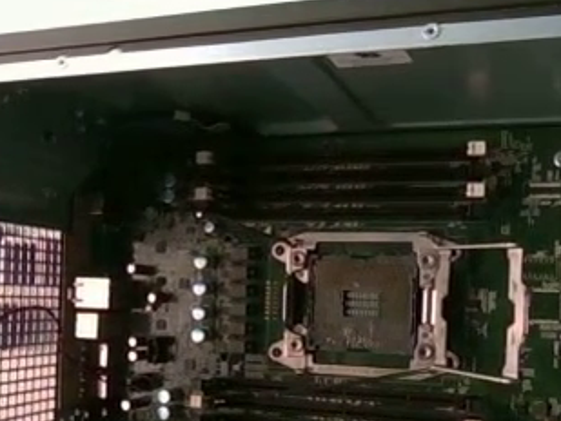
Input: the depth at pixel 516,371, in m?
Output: It's roughly 0.363 meters from the lens.
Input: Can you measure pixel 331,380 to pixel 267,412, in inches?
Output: Close to 1.7 inches.
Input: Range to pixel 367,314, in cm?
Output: Depth: 38.6 centimeters.
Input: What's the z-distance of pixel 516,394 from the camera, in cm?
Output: Its depth is about 36.3 centimeters.
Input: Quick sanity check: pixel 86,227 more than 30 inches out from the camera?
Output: No
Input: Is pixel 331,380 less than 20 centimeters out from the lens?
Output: No
